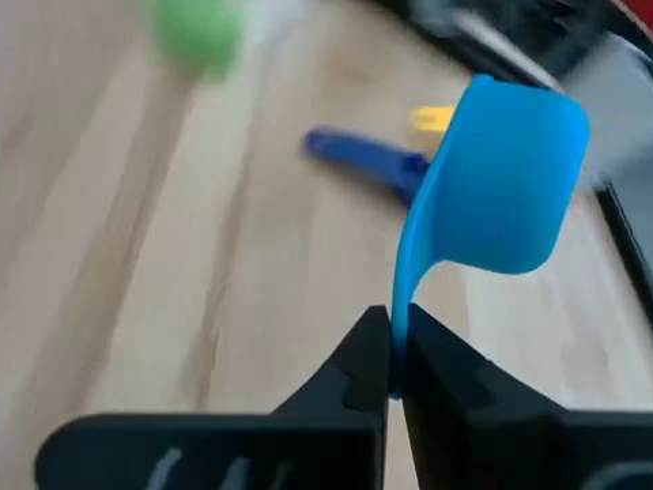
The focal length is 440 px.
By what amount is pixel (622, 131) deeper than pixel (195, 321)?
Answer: 265 mm
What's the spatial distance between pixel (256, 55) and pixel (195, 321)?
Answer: 231 mm
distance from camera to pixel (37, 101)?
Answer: 238 mm
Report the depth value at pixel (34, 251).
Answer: 201 mm
